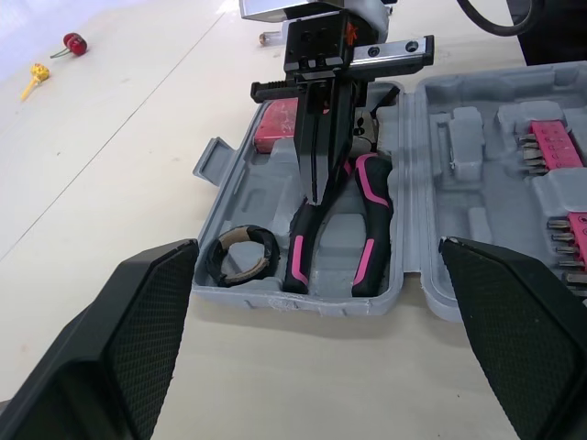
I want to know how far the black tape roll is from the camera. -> 0.23 m
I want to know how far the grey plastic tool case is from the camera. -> 0.21 m
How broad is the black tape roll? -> 0.05 m
